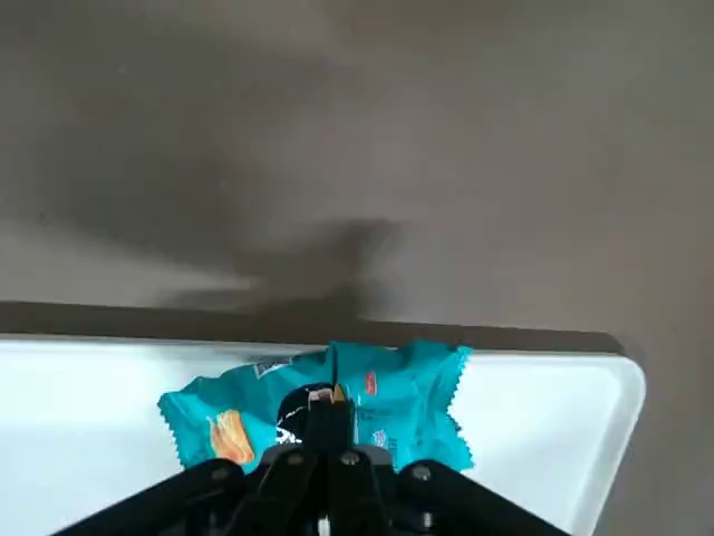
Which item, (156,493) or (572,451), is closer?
(156,493)

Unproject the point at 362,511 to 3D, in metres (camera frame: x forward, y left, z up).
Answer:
(0.081, -0.001, -0.046)

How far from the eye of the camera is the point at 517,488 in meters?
0.275

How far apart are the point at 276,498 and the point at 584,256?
0.213m

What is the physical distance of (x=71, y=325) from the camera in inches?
6.70

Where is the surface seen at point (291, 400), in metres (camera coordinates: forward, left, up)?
(0.152, 0.024, -0.046)

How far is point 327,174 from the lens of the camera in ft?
0.601

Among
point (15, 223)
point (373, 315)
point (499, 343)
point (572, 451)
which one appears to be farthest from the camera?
point (572, 451)

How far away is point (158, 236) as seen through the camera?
0.559ft

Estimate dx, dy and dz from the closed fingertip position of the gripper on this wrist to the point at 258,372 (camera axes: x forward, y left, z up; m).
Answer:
(0.007, 0.029, 0.016)

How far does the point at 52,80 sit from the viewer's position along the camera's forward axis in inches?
5.75

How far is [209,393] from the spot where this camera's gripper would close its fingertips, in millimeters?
47

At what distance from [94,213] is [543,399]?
25.2 cm

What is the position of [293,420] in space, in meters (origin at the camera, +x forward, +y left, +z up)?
(0.147, 0.022, -0.051)

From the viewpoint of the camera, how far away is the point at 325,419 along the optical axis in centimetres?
13.3

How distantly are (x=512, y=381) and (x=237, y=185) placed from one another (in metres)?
0.183

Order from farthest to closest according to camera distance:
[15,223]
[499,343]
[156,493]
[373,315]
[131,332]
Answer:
[499,343], [373,315], [131,332], [15,223], [156,493]

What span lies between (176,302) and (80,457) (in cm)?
8.1

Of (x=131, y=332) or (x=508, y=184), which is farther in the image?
(x=508, y=184)

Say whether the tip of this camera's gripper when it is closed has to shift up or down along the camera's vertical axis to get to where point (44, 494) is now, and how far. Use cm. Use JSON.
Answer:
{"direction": "down", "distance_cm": 4.2}

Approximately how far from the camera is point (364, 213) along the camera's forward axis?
0.193 metres

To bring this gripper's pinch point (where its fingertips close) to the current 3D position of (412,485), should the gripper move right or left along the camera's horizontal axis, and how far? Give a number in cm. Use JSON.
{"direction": "right", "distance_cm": 2.1}

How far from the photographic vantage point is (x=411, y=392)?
155 millimetres

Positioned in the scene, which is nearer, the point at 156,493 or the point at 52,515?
the point at 156,493

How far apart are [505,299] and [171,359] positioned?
0.167 meters

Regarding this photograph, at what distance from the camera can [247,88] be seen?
16.4cm

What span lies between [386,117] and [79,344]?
155 millimetres
